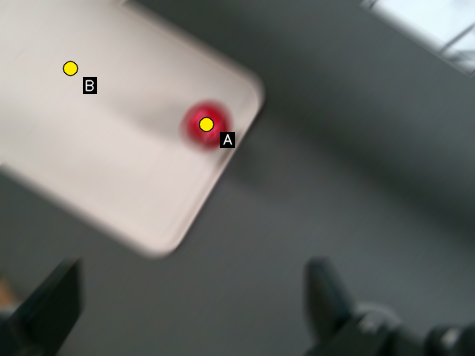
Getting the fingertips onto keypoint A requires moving 0.2 cm to the right, 3.7 cm up and 23.2 cm forward.
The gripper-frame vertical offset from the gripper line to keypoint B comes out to 9.8 cm up.
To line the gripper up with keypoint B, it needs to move 18.1 cm to the left.
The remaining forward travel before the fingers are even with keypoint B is 36.6 cm.
